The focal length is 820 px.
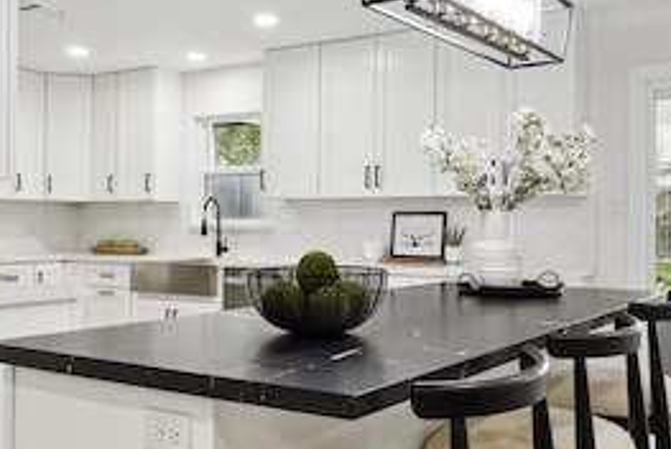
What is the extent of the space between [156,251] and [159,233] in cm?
15

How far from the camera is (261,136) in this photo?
611cm

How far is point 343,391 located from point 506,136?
3746mm

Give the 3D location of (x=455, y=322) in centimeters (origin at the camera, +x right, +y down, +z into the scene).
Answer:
(33, 27, 224)

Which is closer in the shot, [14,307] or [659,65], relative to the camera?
[14,307]

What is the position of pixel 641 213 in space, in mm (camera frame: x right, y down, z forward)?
(1783, -65, 4775)

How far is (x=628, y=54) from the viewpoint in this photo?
15.8ft

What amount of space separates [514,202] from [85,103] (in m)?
4.67

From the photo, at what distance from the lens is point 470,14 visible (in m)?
2.34

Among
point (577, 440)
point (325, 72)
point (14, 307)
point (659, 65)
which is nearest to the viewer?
point (577, 440)

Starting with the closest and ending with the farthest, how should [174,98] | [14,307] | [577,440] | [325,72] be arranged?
[577,440] < [14,307] < [325,72] < [174,98]

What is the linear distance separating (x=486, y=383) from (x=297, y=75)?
460cm

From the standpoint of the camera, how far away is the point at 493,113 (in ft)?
16.0

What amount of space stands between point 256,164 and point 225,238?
2.07ft

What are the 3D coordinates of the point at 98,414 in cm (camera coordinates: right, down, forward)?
(-46, 37, 160)

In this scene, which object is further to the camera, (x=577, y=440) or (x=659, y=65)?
(x=659, y=65)

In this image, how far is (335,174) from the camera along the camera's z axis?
216 inches

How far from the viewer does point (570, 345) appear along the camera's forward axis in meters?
1.82

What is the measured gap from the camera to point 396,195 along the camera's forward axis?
524 cm

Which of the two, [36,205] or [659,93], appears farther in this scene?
[36,205]

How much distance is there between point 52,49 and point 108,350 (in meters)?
4.63

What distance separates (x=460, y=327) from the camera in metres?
2.13

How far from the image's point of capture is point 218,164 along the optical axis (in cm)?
660
